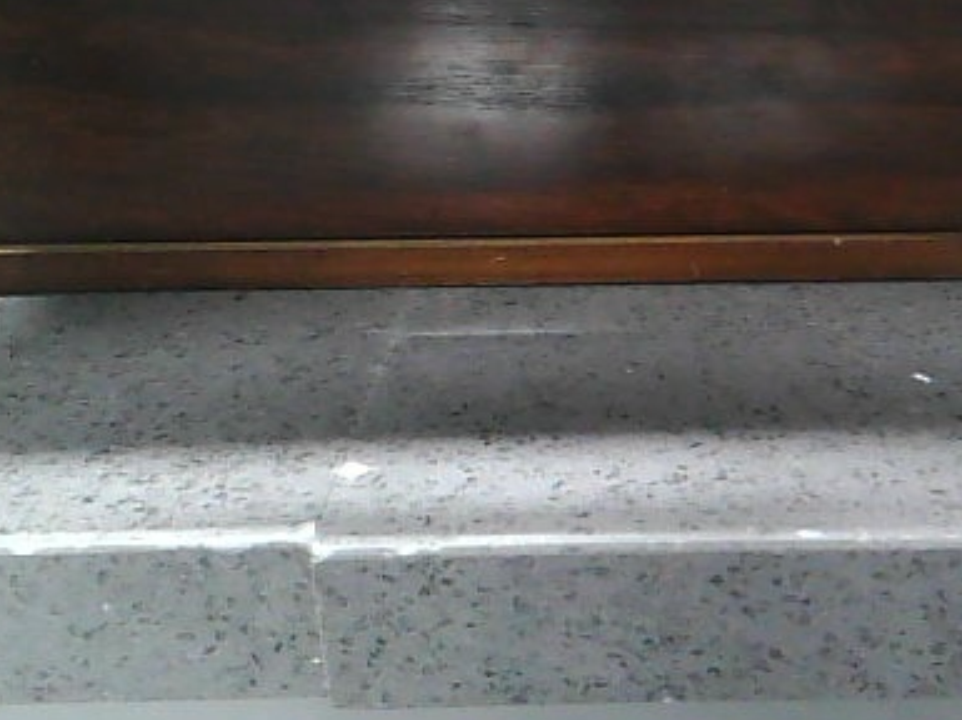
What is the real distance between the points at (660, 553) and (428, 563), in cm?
4.5
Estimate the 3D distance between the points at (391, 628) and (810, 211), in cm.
16.3
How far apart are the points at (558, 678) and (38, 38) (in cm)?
21.5
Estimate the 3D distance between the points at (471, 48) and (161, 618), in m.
0.16
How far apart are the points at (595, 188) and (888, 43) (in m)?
0.09
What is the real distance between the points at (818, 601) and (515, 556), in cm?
6.0
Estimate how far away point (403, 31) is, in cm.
31.9
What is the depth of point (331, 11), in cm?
31.8
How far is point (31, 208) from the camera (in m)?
0.34
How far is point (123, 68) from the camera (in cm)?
32.4
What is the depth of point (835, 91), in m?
0.33
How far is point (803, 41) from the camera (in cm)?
32.2
